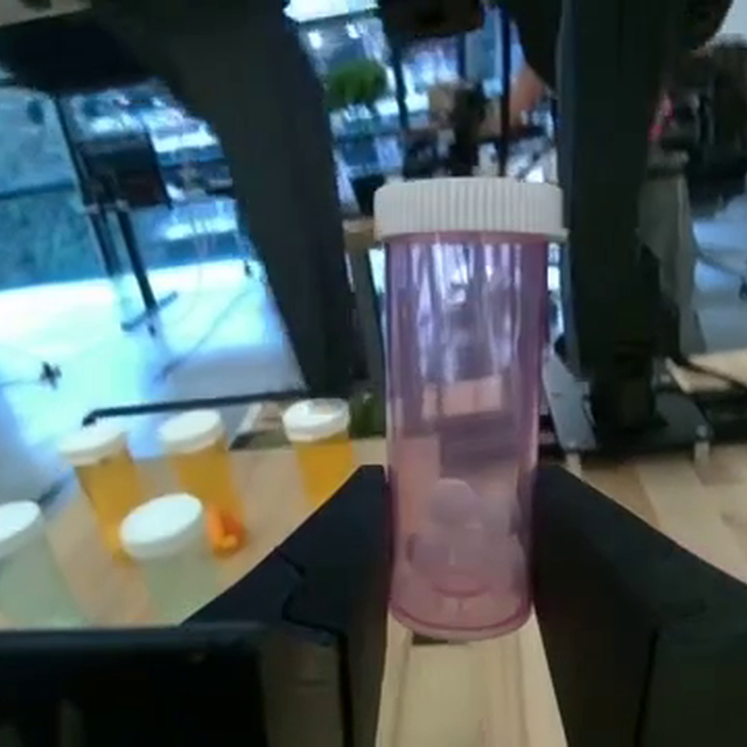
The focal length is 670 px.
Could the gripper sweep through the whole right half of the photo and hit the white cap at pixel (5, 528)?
no
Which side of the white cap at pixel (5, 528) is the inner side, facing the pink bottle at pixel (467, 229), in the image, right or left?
right
